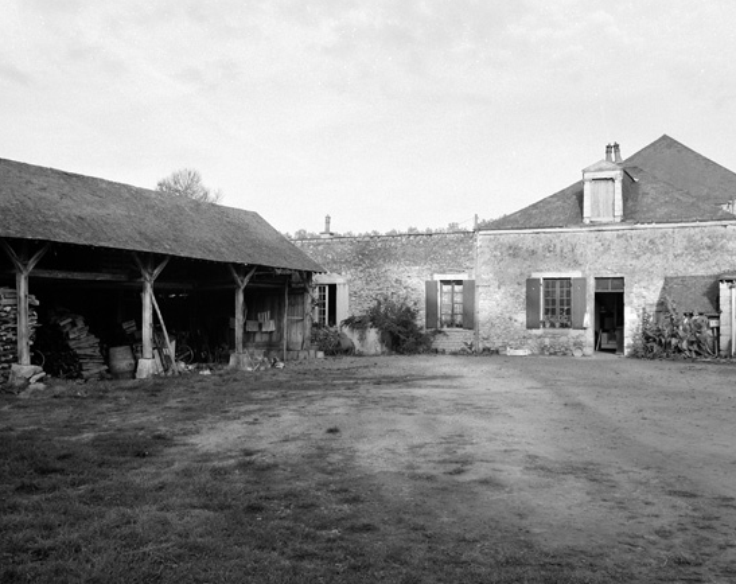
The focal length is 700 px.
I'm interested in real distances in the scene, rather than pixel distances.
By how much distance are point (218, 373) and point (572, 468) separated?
31.2ft

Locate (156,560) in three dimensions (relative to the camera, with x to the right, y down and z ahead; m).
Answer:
(-1.11, 1.41, 3.65)

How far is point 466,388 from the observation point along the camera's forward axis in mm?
11940

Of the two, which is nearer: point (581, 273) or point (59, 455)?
point (59, 455)

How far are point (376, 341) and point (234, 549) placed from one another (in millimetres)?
17759

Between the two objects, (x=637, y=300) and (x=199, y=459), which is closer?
(x=199, y=459)

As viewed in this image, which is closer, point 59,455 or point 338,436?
point 59,455

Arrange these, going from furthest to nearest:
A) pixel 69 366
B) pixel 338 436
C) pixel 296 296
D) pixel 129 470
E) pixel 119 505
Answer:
pixel 296 296, pixel 69 366, pixel 338 436, pixel 129 470, pixel 119 505

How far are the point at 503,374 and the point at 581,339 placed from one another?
705cm

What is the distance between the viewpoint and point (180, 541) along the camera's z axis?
12.9ft

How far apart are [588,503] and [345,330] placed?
56.0 feet

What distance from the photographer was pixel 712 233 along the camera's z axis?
19.8 metres

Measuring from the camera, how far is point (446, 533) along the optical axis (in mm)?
4261

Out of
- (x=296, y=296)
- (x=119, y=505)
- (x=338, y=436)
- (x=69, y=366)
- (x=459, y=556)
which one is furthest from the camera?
(x=296, y=296)

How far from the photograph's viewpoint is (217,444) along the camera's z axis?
6842 millimetres

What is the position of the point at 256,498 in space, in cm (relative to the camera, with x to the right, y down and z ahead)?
(-78, 144, 488)

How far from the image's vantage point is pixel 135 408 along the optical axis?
923 cm

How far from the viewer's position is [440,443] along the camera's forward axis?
699 centimetres

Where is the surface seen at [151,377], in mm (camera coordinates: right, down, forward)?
(-4131, 1630, 13174)

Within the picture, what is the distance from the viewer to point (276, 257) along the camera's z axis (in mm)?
17049

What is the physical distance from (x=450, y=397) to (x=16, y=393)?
653 centimetres

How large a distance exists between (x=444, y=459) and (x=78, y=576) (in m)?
3.54

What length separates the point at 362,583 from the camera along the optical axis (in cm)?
348
